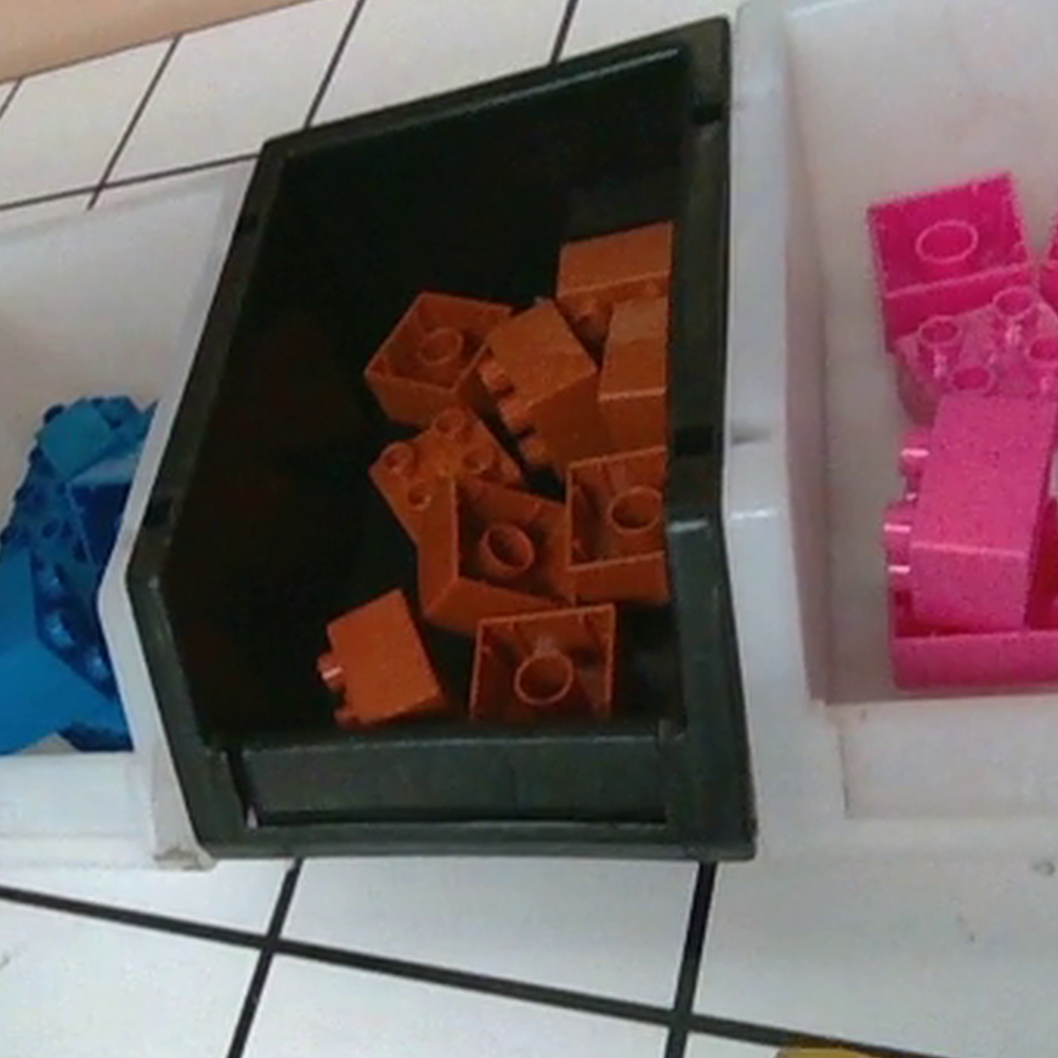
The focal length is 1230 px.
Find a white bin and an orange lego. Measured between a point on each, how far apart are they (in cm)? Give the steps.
White bin: at (1037, 51), depth ≈ 25.0 cm
Orange lego: at (419, 375), depth ≈ 34.0 cm
Offset across the image ≈ 13.3 cm
Depth offset = 34.0 − 25.0 = 9.0 cm
Total distance = √(offset across the image² + depth offset²) = √(13.3² + 9.0²) = 16.1 cm
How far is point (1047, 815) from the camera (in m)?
0.198
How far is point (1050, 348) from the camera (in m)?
0.256
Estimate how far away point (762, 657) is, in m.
0.207
